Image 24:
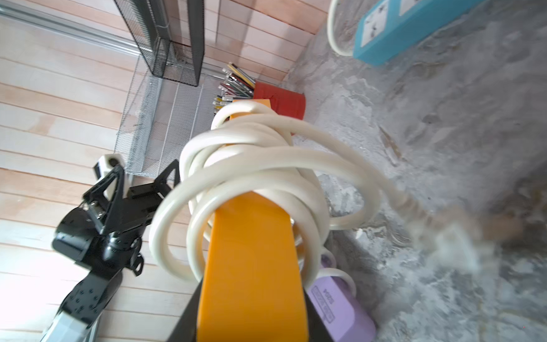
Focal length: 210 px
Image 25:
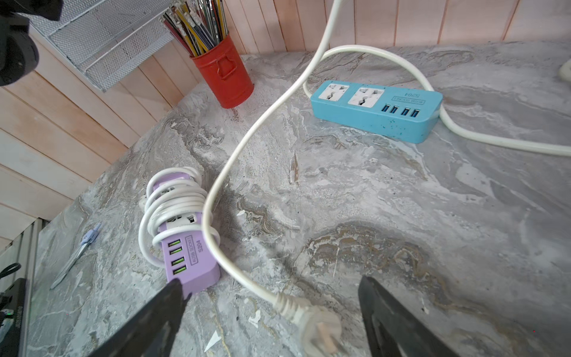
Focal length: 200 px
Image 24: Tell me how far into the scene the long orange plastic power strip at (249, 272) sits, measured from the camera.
That's 6.8 centimetres.
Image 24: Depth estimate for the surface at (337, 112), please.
I'd estimate 33.1 centimetres.
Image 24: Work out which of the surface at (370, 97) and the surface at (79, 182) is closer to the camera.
The surface at (370, 97), I think.
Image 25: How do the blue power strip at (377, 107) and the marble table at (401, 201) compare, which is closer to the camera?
Pretty sure it's the marble table.
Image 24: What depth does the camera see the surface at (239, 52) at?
Somewhere near 63.5 centimetres.
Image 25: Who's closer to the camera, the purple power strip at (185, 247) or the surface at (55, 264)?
the purple power strip at (185, 247)
